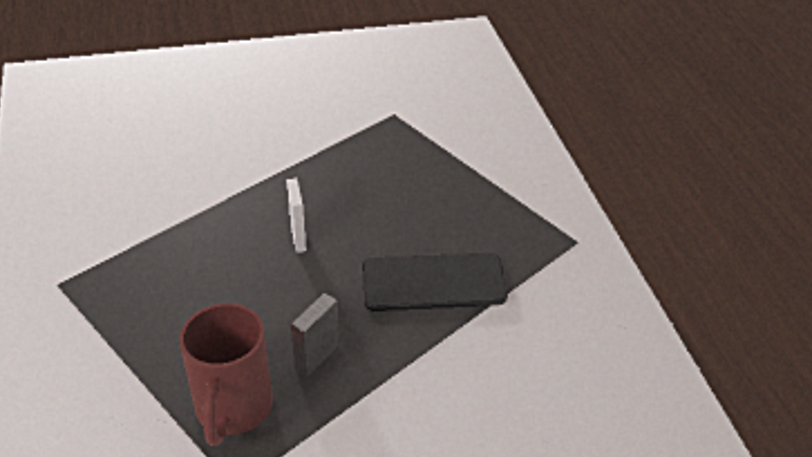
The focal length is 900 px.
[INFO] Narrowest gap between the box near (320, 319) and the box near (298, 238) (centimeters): 12.0
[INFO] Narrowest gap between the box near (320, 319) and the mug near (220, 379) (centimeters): 2.9
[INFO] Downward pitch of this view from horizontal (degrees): 44
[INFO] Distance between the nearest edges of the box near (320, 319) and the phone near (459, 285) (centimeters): 5.1
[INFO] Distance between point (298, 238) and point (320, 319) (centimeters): 15.3
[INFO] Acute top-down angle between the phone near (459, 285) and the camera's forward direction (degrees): 84
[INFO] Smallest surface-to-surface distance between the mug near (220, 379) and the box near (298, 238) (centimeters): 15.9
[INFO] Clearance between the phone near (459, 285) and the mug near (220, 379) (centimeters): 12.6
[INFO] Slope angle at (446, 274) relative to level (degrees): 0
